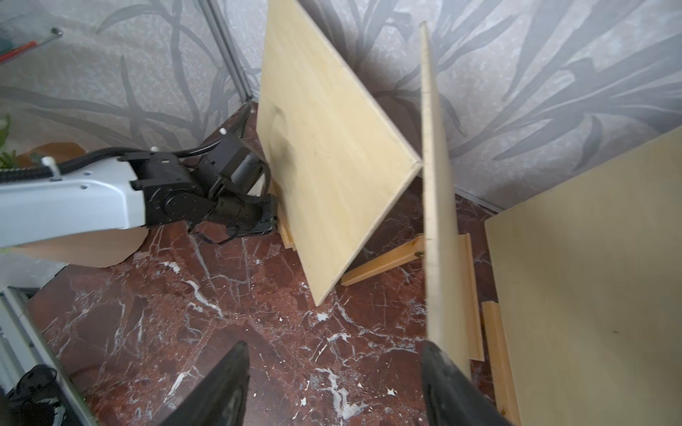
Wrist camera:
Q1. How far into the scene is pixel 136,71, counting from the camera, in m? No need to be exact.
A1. 0.55 m

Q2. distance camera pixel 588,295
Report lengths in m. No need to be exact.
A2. 0.29 m

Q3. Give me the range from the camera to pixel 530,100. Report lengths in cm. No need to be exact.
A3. 37 cm

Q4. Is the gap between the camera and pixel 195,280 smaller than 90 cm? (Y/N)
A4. Y

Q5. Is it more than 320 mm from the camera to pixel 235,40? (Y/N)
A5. Y

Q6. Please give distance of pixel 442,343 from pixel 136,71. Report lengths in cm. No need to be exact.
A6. 76 cm

